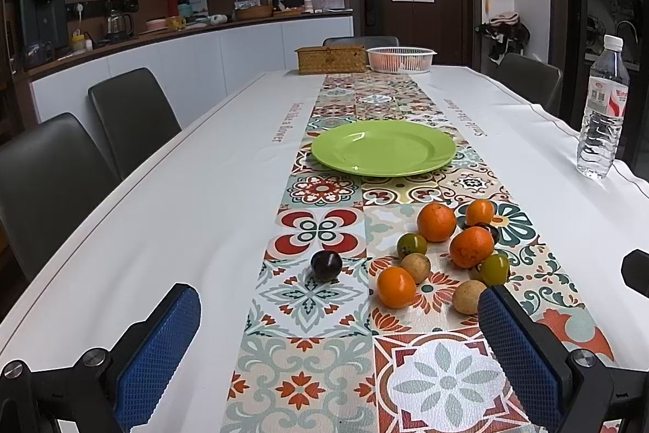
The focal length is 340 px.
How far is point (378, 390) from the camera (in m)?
0.190
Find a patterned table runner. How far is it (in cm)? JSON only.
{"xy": [369, 416], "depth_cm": 17.4}
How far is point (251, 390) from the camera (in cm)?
19.2
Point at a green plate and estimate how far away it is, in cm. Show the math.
Pixel: (377, 147)
Opposite edges: (311, 150), (455, 147)
Size in the image = √((455 - 311)² + (150 - 147)²) = 144 px
Physical size ≈ 21.3 cm
Distance from the camera = focal length · physical size / size in the image = 340 · 21.3 / 144 = 50.3 cm
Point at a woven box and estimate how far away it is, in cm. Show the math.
Pixel: (335, 58)
Opposite edges: (298, 60), (365, 58)
Size in the image = √((365 - 298)² + (60 - 58)²) = 67 px
Physical size ≈ 24.4 cm
Distance from the camera = focal length · physical size / size in the image = 340 · 24.4 / 67 = 123.8 cm
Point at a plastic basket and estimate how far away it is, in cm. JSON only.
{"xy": [390, 60], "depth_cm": 114.5}
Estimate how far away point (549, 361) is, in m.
0.061
